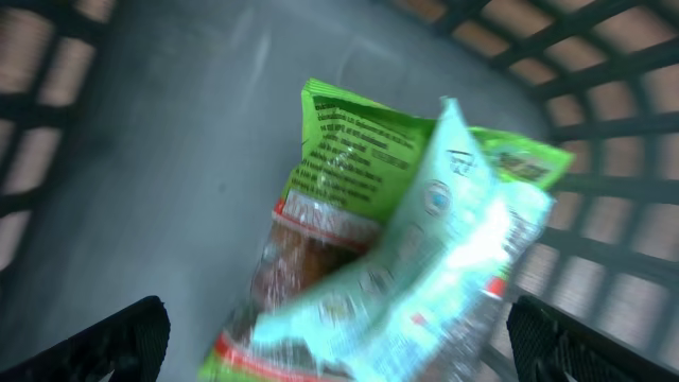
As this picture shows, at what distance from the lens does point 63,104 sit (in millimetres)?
143

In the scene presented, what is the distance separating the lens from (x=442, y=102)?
178 mm

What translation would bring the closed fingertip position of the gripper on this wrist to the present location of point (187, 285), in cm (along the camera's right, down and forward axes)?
(-7.4, 1.2, 7.3)

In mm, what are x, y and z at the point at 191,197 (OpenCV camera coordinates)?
(-71, 3, 163)

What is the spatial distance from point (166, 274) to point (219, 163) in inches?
2.34

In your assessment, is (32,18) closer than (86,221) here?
Yes

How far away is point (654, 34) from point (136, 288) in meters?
0.235

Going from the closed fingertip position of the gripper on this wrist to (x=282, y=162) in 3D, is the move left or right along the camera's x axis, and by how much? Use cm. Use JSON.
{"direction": "left", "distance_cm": 2.7}

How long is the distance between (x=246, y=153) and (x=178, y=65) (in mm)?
49

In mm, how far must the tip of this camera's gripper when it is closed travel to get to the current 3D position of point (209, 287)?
100

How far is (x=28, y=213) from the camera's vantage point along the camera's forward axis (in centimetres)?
14.8

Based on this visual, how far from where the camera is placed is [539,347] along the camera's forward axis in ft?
0.267

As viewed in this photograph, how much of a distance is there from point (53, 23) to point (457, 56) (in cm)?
17.1

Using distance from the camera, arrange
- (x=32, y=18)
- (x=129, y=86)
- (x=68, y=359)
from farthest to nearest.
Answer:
(x=129, y=86), (x=32, y=18), (x=68, y=359)

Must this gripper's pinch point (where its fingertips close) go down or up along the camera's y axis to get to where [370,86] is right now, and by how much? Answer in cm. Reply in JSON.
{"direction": "up", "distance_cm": 8.6}

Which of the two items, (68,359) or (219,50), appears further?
(219,50)

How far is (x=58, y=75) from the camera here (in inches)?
5.39

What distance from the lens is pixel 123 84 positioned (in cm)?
15.0

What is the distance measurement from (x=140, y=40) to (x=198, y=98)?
0.109 feet

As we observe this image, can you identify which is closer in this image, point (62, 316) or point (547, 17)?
point (547, 17)

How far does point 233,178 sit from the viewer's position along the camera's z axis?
0.165 meters

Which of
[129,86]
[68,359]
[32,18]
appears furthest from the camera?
[129,86]

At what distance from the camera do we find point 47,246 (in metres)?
0.153

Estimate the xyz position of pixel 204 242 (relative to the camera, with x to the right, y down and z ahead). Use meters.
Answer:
(-0.066, 0.024, 0.167)

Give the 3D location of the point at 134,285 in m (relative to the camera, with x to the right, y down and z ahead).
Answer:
(-0.099, 0.045, 0.163)

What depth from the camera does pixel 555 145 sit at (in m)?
0.180

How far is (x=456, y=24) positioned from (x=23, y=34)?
0.557 ft
